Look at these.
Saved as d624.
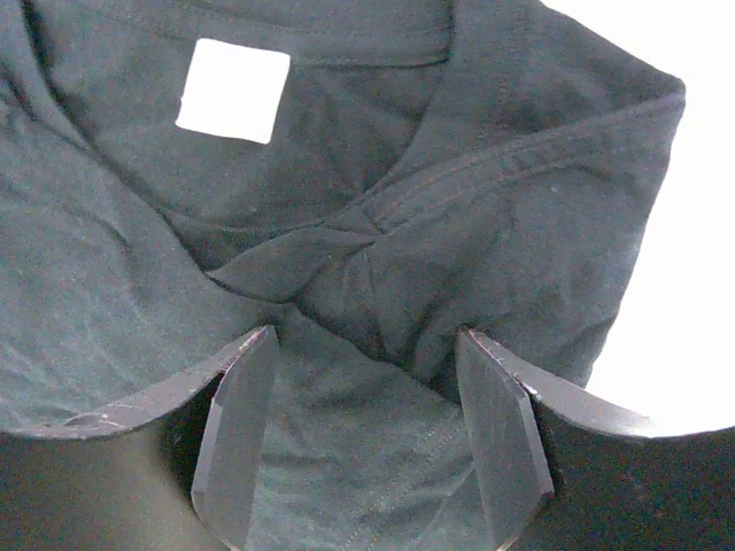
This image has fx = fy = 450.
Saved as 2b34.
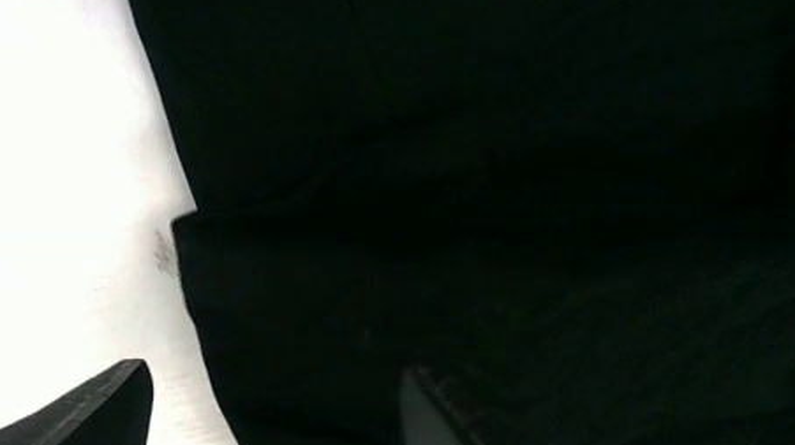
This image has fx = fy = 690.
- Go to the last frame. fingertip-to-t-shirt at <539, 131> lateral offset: 8.3cm right
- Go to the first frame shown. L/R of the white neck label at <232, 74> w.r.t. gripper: left
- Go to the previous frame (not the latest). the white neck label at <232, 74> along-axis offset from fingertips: 5.9cm
